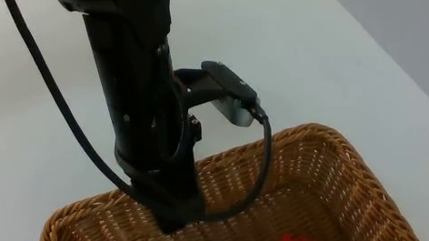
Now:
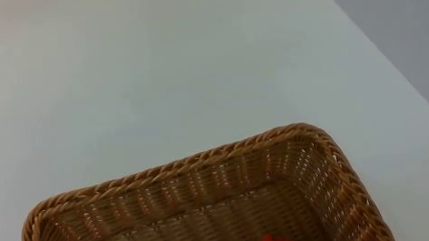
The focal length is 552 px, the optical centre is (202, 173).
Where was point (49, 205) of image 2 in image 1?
[65, 214]
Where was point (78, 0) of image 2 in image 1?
hidden
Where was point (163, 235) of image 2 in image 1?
out of view
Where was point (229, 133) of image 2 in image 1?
[241, 138]
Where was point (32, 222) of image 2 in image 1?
[49, 230]
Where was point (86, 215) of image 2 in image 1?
[102, 223]
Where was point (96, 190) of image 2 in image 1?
[110, 197]
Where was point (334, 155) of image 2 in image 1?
[347, 152]
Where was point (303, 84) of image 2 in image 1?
[311, 87]
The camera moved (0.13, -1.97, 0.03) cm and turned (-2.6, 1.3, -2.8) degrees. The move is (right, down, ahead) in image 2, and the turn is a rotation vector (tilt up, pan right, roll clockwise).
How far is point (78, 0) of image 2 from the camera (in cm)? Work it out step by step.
In image 1: hidden, so can't triangulate
Depth ≈ 65.3 cm
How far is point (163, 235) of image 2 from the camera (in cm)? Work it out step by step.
In image 1: out of view, so can't triangulate
Depth ≈ 51.2 cm
